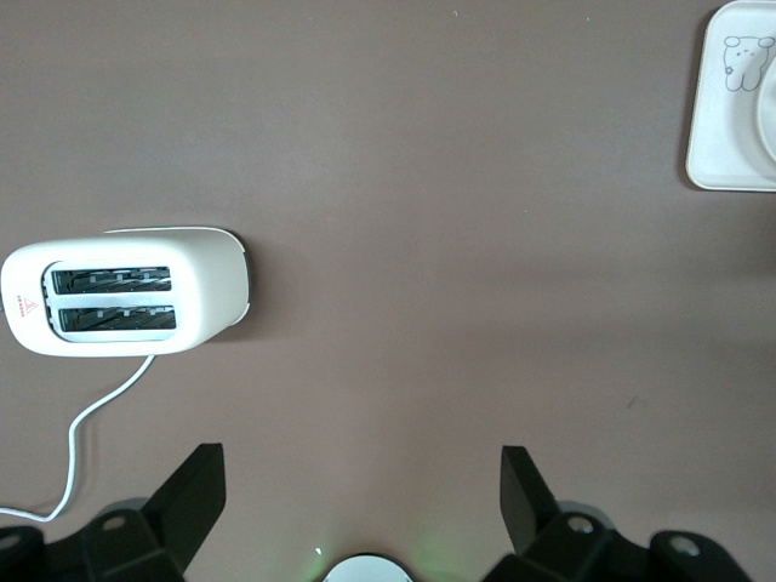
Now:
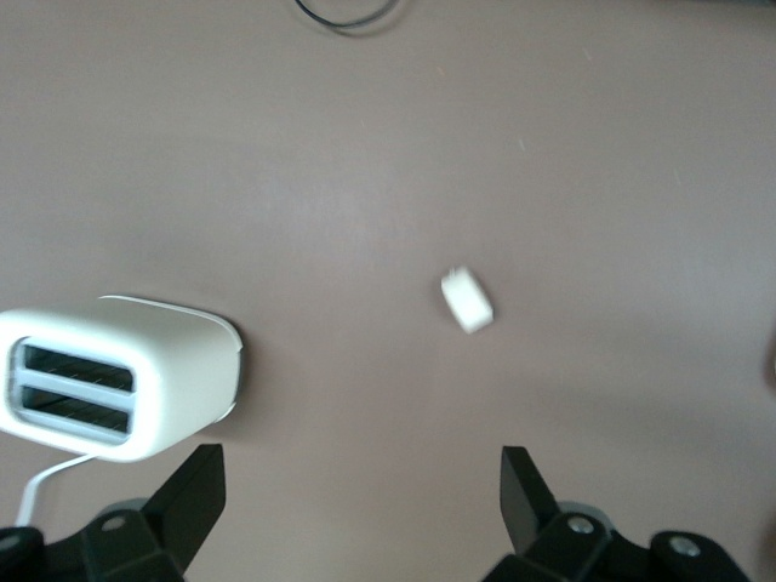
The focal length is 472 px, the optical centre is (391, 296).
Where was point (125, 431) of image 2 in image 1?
[171, 326]
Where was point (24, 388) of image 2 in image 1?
[63, 313]
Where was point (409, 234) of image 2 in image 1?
[374, 115]
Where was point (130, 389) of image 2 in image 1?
[168, 288]
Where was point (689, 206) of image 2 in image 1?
[599, 46]
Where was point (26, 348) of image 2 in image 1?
[54, 275]
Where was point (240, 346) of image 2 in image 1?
[243, 249]
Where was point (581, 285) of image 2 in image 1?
[526, 130]
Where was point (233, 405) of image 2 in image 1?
[248, 305]
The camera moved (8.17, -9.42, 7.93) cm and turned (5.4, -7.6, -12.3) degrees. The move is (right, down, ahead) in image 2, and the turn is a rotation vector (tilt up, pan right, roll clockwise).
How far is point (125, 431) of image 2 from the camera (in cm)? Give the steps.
Match in image 1: (171, 326)
Lens distortion: small
With the camera's turn undone = (171, 326) rotated by (-5.4, 7.6, 12.3) degrees = (236, 329)
Parallax in x = 236 - 125 = 111 px
Pixels from centre = 236 - 391 = -155 px
Depth = (focal length * move right - pixels from centre * move ahead) / parallax = (472 * 8.17 - (-155) * 7.93) / 111 = (3856.24 - (-1229.15)) / 111 = 5085.39 / 111 = 45.8 cm
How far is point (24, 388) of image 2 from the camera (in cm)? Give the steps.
Match in image 1: (63, 313)
Lens distortion: small
With the camera's turn undone = (63, 313) rotated by (-5.4, 7.6, 12.3) degrees = (147, 296)
Parallax in x = 147 - 24 = 123 px
Pixels from centre = 147 - 391 = -244 px
Depth = (focal length * move right - pixels from centre * move ahead) / parallax = (472 * 8.17 - (-244) * 7.93) / 123 = (3856.24 - (-1934.92)) / 123 = 5791.16 / 123 = 47.1 cm
